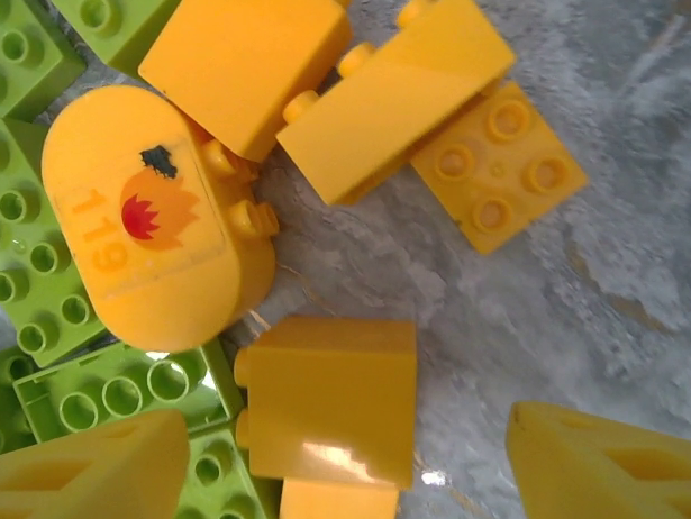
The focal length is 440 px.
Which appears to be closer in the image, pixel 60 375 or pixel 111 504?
pixel 111 504

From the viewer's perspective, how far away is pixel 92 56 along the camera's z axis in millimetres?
130

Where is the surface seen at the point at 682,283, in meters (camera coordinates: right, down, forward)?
(0.088, 0.006, 0.114)

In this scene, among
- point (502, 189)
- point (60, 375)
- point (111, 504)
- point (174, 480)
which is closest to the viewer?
point (111, 504)

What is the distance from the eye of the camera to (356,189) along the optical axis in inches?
4.37

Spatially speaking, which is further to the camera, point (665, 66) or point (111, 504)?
point (665, 66)

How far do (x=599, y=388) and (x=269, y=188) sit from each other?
4.25 inches

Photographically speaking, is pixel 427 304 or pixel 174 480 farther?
pixel 427 304

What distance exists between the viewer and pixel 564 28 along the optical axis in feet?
0.37

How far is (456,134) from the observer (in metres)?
0.11

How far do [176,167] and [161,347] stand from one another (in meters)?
0.04

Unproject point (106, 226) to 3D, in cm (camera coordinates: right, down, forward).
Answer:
(-5.5, -0.8, 10.0)

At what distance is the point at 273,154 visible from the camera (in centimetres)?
12.6

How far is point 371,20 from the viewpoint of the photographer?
0.12m

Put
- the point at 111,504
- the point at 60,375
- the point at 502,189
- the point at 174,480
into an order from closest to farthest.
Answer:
the point at 111,504, the point at 174,480, the point at 502,189, the point at 60,375

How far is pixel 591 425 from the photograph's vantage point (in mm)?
77

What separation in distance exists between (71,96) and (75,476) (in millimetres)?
116

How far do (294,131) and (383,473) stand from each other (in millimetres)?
78

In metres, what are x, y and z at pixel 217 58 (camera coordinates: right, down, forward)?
(-0.028, -0.044, 0.095)

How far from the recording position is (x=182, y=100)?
0.319 ft

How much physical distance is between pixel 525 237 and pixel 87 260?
4.35 inches

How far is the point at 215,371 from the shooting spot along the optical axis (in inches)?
4.81

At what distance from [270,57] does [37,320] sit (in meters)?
0.10
